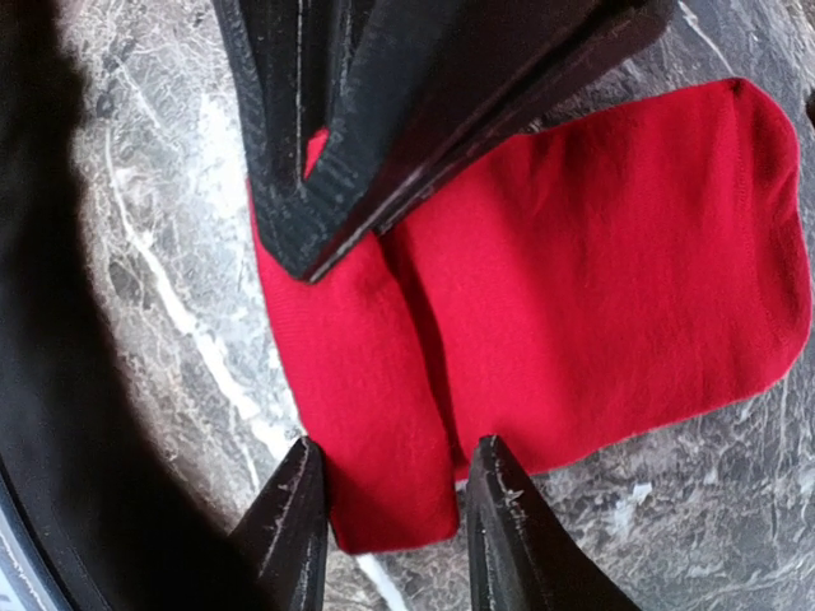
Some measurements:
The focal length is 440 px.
The red sock located at (599, 280) appears at a camera distance of 9.3 cm.
In this image, the red sock located at (599, 280) sits on the gripper's right.
